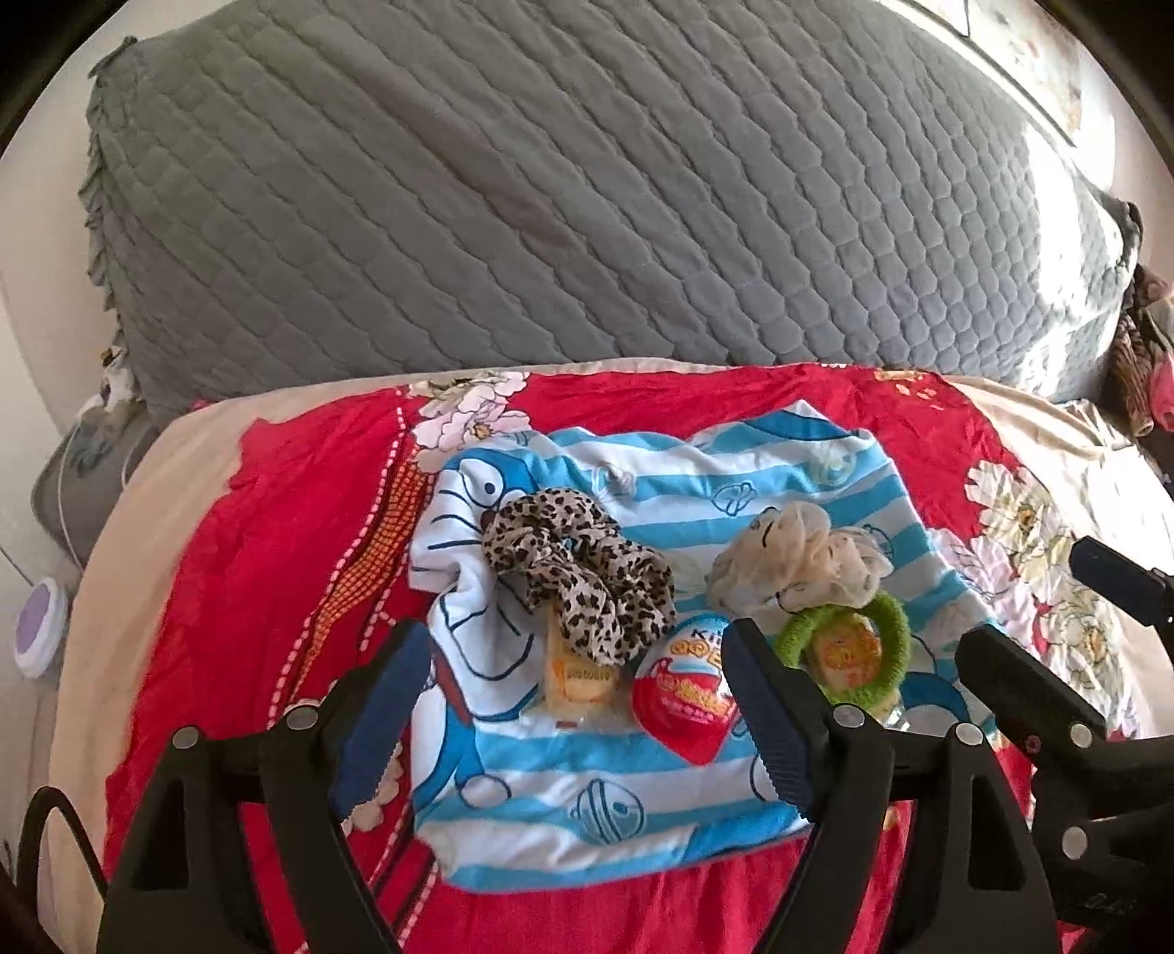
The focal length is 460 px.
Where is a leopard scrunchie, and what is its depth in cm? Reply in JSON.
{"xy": [580, 580], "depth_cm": 20.9}
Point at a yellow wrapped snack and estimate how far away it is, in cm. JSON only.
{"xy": [569, 676], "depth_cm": 21.0}
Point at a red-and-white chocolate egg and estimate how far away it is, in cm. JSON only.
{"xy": [687, 683], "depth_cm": 18.9}
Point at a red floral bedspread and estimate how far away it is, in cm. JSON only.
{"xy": [257, 551], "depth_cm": 27.1}
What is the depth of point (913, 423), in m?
0.36
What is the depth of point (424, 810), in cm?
15.3
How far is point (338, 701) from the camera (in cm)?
7.4
